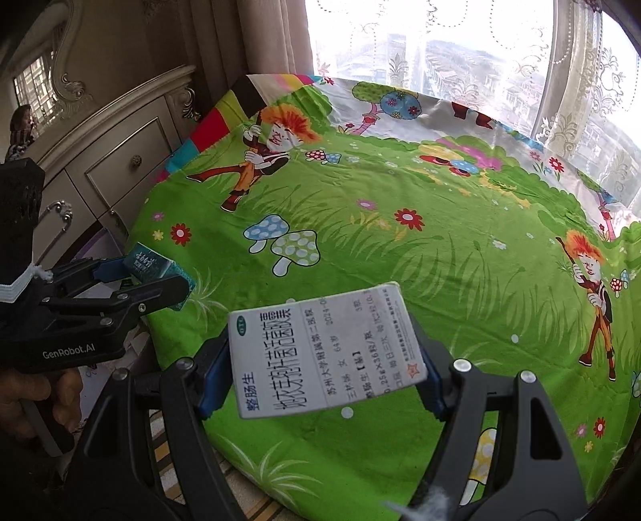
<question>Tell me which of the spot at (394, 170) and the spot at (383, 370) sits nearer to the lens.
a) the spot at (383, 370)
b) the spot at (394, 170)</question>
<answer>a) the spot at (383, 370)</answer>
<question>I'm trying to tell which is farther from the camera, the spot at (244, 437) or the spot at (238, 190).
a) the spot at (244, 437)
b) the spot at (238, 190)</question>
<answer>b) the spot at (238, 190)</answer>
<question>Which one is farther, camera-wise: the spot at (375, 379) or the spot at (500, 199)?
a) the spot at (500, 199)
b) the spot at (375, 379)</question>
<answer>a) the spot at (500, 199)</answer>
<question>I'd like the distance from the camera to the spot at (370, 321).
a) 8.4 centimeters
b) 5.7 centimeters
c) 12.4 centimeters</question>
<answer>a) 8.4 centimeters</answer>
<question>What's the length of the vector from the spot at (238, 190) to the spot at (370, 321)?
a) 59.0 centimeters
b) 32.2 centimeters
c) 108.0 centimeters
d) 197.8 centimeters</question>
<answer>b) 32.2 centimeters</answer>
